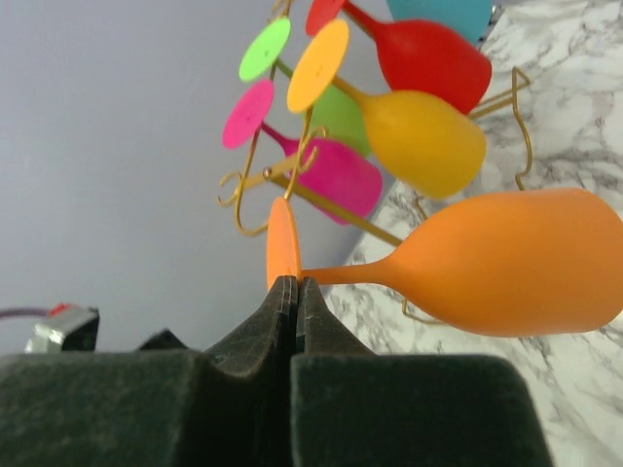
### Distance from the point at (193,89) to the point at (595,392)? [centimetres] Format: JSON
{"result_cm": 59.3}

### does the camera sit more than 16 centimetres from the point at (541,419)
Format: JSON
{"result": true}

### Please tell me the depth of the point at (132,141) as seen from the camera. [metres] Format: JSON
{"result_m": 0.533}

